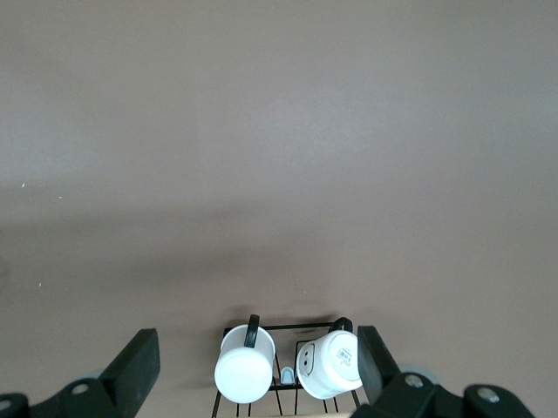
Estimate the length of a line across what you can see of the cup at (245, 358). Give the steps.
True span ≈ 8.0 cm
Edges: (220, 356), (272, 362)
Span in pixels = sqrt((272 - 220)^2 + (362 - 356)^2) = 52 px
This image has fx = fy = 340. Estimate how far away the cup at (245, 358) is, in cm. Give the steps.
Distance from the camera = focal length * true span / span in pixels = 340 * 8.0 / 52 = 52.3 cm
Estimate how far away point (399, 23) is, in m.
0.57
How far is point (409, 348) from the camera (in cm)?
66.5
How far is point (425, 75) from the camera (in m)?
0.58
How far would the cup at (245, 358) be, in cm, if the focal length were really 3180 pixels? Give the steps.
Distance from the camera = focal length * true span / span in pixels = 3180 * 8.0 / 52 = 489.2 cm
